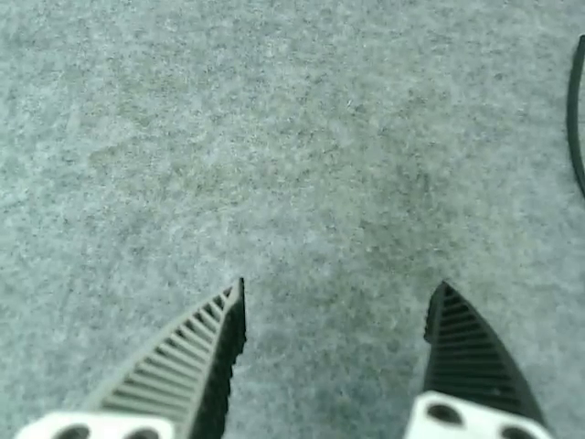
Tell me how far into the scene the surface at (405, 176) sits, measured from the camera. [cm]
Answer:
About 15.6cm
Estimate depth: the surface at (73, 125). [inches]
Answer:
About 6.2in
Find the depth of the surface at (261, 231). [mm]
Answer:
About 148mm
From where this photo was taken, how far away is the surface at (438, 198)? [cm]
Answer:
About 15.3cm
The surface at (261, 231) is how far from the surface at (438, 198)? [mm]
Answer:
About 66mm
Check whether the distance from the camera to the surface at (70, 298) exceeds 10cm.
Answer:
Yes
